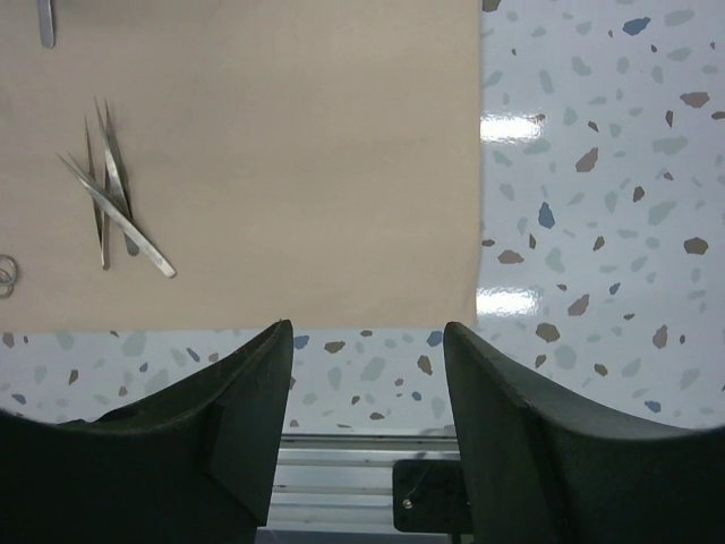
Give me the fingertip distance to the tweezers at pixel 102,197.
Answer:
326 millimetres
